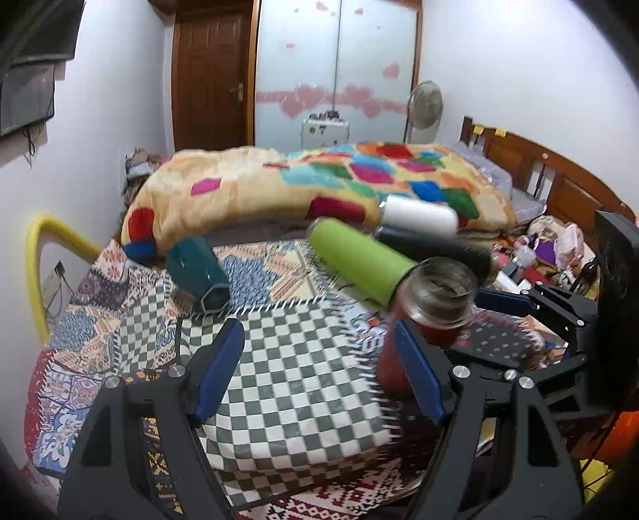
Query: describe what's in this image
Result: A bedroom seen from between two black robot grippers with blue pads, with a checkered cloth and several bottles or tumblers on a patterned cover in front of a bed with a colorful blanket.
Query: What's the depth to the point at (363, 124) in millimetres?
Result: 2048 mm
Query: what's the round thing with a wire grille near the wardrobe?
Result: It's an electric fan.
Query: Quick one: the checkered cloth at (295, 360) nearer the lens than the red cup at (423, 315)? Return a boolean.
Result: False
